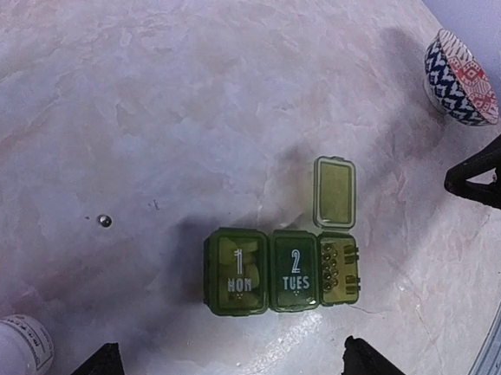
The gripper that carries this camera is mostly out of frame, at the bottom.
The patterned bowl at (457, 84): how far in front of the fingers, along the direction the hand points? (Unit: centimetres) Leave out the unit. 17.8
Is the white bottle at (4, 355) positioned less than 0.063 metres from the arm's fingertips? nope
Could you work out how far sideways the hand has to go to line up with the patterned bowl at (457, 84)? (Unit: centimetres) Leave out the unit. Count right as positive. 21.0
